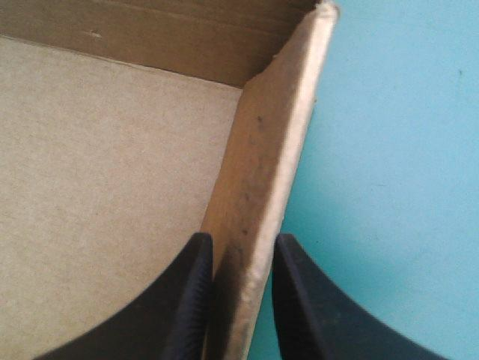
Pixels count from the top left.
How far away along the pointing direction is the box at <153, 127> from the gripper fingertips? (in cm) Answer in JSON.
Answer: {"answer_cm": 9.6}
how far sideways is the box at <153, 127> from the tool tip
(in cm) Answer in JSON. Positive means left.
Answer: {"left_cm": 4.9}
